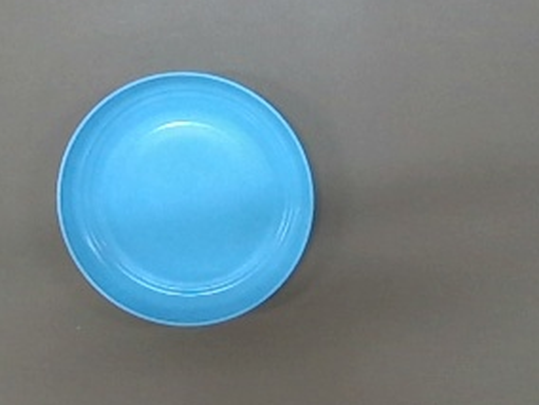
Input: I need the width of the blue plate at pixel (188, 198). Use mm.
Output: ~197 millimeters.
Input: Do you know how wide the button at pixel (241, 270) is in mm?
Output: No button visible.
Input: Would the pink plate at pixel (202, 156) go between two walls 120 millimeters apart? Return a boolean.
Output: No pink plate in this image.
